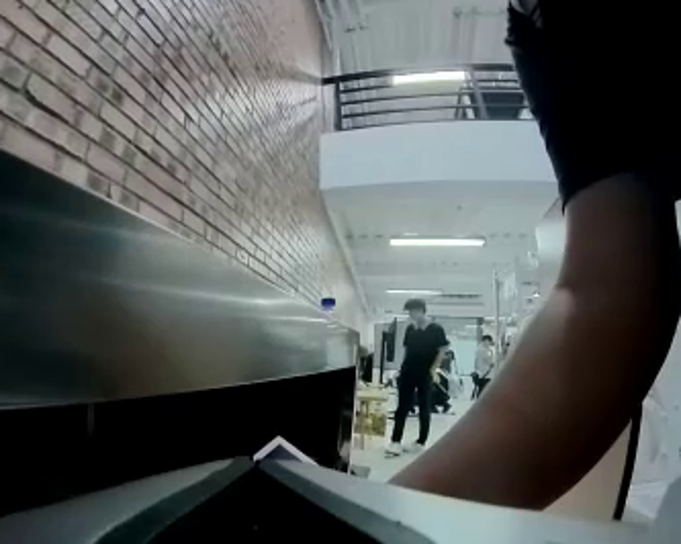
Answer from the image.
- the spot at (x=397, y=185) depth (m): 2.79
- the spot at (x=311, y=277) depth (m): 2.53
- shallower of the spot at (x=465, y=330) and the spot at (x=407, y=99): spot at (x=407, y=99)
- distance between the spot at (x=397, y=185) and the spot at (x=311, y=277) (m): 1.13
